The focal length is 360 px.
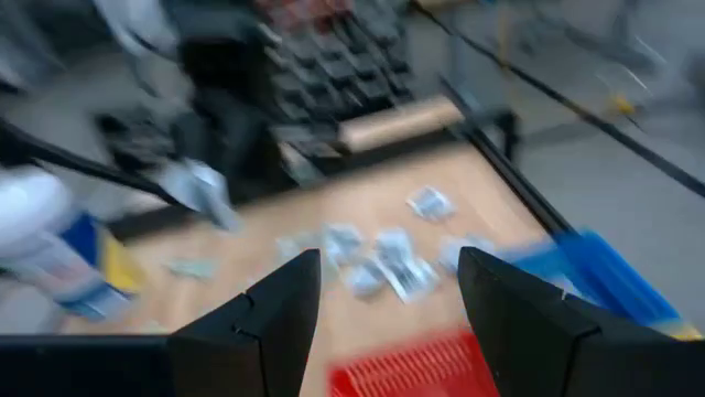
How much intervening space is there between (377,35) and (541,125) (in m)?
1.073

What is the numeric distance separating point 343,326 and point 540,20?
11.872 ft

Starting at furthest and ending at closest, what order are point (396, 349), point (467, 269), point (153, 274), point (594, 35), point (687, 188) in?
point (594, 35)
point (687, 188)
point (153, 274)
point (396, 349)
point (467, 269)

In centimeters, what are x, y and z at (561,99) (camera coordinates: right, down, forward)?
(128.5, -62.8, 219.4)

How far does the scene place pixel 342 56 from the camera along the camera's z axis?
2087 mm

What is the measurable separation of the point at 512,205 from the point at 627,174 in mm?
1473

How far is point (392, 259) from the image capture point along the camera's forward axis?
0.483 metres

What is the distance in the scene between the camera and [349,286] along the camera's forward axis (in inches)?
18.50

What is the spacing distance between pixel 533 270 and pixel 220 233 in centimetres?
48.6

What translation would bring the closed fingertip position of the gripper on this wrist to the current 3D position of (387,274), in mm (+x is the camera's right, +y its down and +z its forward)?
(33, 77, 359)

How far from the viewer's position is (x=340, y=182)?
650 millimetres

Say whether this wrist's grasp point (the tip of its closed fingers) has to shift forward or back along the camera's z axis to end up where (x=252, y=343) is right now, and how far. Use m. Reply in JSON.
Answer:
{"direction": "back", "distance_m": 0.053}

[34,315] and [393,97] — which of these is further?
[393,97]

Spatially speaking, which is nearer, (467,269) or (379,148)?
(467,269)

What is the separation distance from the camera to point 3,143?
51.9cm

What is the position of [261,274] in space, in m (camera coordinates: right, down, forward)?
(-0.135, 0.106, 0.523)

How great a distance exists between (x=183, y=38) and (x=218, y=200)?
0.401 ft

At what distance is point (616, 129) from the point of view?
1848 mm

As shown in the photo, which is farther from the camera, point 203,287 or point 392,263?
point 203,287

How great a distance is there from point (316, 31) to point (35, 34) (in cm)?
459.2

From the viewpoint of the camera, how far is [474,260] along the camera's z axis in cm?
9.5

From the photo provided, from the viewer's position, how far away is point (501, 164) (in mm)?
562

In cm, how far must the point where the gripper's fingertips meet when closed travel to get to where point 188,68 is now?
22.5

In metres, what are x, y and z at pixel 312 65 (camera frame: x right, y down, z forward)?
(-0.242, -0.792, 2.081)

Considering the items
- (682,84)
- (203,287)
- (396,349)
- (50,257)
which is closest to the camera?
(396,349)

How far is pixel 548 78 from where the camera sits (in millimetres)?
2437

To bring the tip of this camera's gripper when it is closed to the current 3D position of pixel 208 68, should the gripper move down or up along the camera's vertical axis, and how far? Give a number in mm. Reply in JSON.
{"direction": "up", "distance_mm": 114}
